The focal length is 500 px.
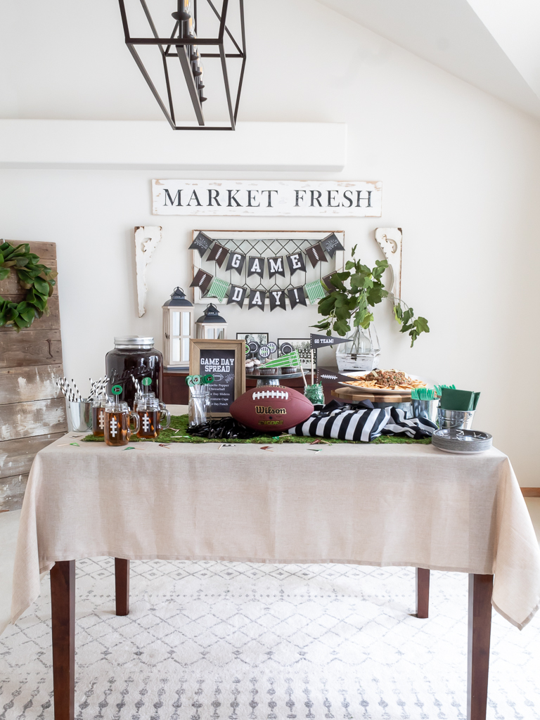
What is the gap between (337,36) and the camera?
3.48 m

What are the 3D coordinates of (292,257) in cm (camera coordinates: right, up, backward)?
(16, 73, -354)

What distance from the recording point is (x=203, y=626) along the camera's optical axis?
200cm

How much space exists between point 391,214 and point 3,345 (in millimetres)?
2792

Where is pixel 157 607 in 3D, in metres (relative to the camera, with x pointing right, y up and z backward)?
(-0.48, -1.06, -2.13)

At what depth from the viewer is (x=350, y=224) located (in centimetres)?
356

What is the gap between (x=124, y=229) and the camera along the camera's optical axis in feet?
11.8

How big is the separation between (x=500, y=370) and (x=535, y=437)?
1.84ft

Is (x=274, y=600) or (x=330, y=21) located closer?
(x=274, y=600)

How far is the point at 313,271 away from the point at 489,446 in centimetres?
235

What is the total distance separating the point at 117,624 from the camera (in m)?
2.01

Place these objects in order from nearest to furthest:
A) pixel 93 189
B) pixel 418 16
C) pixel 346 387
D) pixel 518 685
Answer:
pixel 518 685 → pixel 346 387 → pixel 418 16 → pixel 93 189

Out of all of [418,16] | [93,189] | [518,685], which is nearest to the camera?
[518,685]

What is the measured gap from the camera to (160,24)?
3553 mm

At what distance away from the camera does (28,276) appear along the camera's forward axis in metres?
3.21

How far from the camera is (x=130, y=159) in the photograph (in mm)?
3447

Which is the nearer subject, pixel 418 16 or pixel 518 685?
pixel 518 685

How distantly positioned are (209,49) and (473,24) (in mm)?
1559

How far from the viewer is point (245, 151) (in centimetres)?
344

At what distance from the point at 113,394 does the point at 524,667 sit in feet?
5.64

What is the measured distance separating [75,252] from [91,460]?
2.63 metres

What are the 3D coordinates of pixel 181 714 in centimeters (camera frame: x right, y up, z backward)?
(-27, -109, -154)

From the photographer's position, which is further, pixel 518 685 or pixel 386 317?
pixel 386 317
